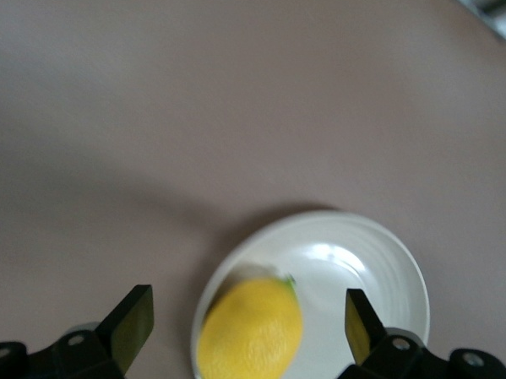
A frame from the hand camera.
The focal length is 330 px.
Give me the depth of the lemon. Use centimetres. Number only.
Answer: 22.1
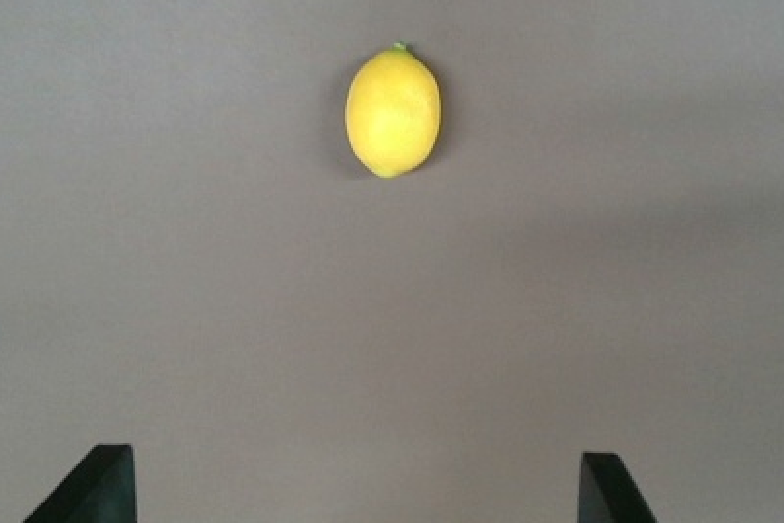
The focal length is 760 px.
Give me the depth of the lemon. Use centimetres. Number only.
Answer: 48.5
